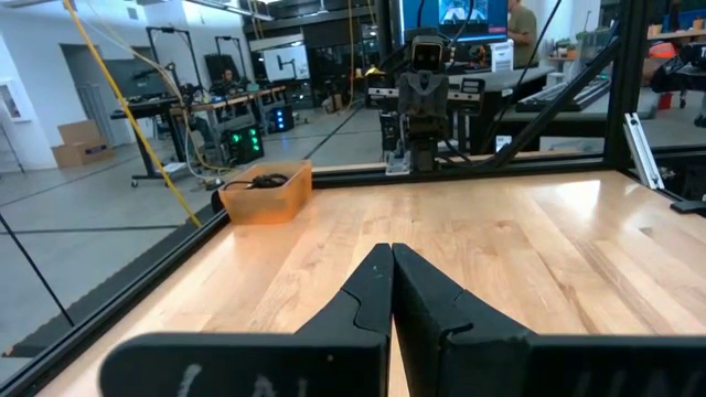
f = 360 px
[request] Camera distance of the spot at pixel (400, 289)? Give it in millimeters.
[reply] The camera is 85 millimeters from the spot at pixel (400, 289).
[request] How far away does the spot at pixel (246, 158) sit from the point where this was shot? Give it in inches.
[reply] Around 193.4 inches.
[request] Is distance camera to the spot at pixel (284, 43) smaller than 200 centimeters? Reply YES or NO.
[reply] NO
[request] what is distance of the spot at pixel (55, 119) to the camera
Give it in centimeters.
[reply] Somewhere near 502.8 centimeters.
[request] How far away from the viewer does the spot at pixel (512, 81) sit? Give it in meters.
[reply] I'd estimate 1.076 meters.
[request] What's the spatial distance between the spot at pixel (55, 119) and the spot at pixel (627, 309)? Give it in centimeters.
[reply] Looks like 664.8 centimeters.
